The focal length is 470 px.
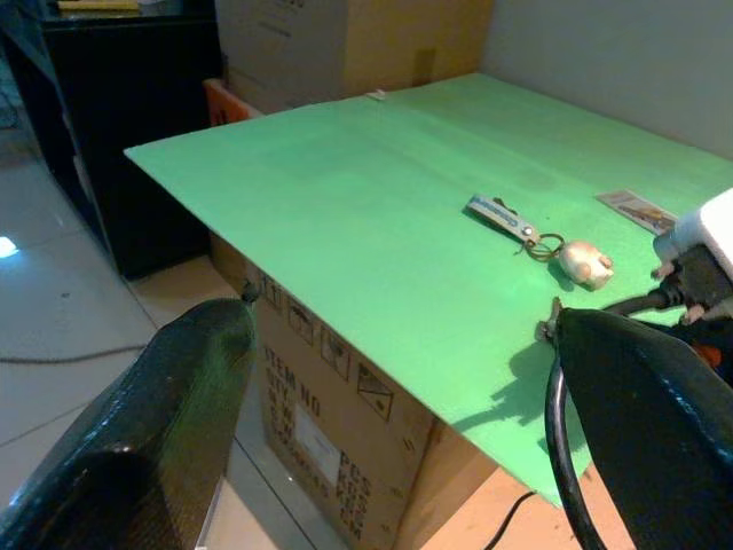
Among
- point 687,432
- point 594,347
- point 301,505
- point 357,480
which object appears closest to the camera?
point 687,432

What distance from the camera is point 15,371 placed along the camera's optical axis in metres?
0.819

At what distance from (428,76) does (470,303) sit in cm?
53.5

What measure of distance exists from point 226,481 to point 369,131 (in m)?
0.581

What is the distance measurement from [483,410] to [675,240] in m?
0.122

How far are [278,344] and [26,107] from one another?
90.6cm

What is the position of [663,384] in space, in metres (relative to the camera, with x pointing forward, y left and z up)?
(0.066, -0.042, -0.015)

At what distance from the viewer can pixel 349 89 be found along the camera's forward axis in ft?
2.044

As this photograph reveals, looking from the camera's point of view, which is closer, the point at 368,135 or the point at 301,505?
the point at 368,135

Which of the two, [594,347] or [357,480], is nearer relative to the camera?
[594,347]

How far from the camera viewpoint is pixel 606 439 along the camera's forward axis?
8.1 cm

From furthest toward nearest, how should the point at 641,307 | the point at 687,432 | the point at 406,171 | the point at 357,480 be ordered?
1. the point at 357,480
2. the point at 406,171
3. the point at 641,307
4. the point at 687,432

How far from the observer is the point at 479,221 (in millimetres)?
393

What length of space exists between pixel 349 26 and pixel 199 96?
424mm

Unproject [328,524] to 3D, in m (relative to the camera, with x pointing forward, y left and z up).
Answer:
(0.714, 0.068, -0.383)

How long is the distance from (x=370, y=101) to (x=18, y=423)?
0.758 meters

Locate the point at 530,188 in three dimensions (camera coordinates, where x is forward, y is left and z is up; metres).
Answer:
(0.458, -0.156, 0.086)

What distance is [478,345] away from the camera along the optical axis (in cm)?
27.9

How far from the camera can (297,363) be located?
1.837ft

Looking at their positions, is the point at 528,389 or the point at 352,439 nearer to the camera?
the point at 528,389

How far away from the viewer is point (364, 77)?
0.631 metres

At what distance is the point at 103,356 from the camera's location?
0.861 metres

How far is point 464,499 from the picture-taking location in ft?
2.384
